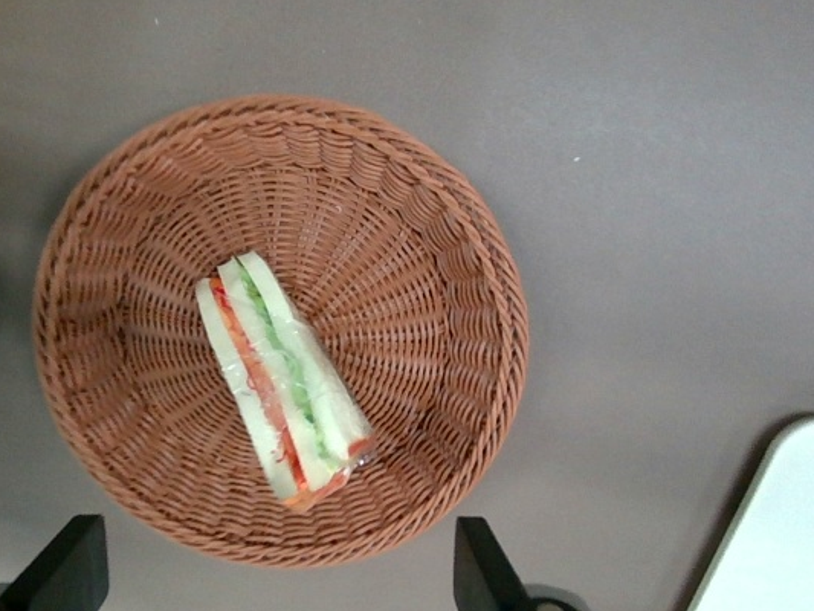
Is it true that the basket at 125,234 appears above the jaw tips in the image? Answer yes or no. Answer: Yes
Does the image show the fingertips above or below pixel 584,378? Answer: Below
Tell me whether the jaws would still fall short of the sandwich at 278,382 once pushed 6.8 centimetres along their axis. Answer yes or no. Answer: Yes
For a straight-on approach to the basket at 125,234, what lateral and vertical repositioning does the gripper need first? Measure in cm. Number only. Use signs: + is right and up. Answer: -11.2, 7.9
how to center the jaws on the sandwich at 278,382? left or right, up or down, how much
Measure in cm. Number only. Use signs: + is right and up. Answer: -1.4, 0.2
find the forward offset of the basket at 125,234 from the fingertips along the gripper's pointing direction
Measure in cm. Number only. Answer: 21.8
